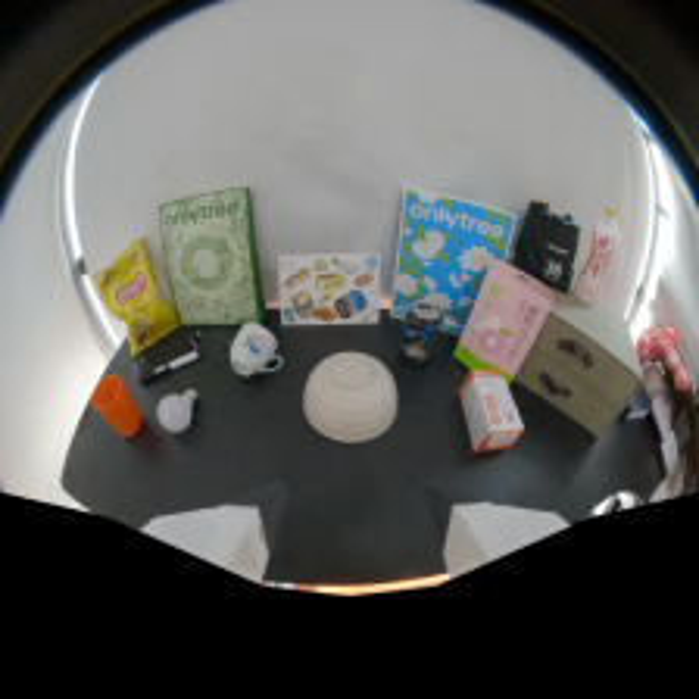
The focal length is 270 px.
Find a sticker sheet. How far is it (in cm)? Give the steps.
Location: (322, 288)
Endpoints: (282, 288), (379, 288)
Size in pixels = 379 - 282 = 97 px
Physical size ≈ 19.9 cm
Distance from the camera = focal length * physical size / size in pixels = 270 * 19.9 / 97 = 55.4 cm
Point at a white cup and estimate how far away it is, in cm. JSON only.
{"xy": [254, 347], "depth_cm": 41.7}
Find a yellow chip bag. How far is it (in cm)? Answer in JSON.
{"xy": [129, 288], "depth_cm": 42.8}
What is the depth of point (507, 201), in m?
0.43
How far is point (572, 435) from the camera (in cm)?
35.8
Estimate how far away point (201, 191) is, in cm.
39.4
